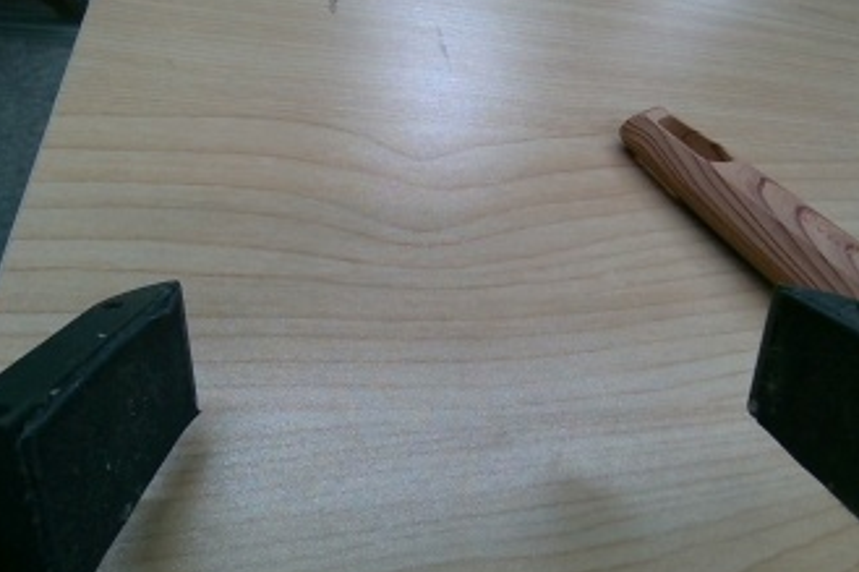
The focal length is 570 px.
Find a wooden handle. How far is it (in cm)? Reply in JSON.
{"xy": [802, 252], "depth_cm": 13.9}
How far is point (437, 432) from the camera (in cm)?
11.2
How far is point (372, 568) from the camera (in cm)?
9.7
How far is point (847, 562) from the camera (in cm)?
11.2
